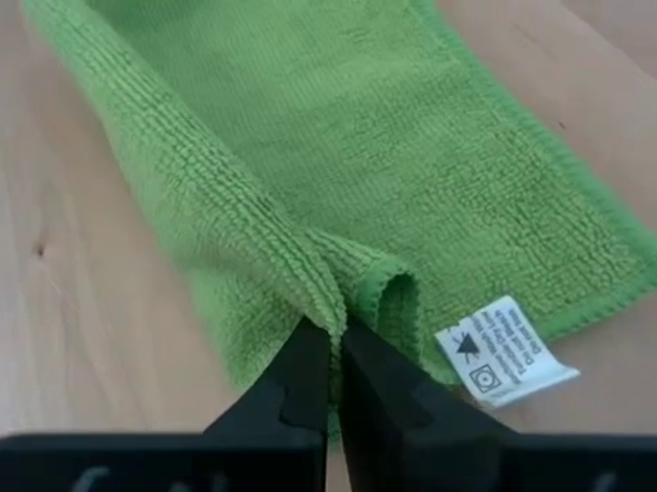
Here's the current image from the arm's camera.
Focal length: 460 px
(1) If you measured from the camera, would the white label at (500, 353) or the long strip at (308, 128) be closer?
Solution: The white label.
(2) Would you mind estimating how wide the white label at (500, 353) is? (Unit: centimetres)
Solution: Around 2.2 centimetres, I'd say.
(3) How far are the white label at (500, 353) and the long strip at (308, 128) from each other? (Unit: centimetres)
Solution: approx 9.5 centimetres
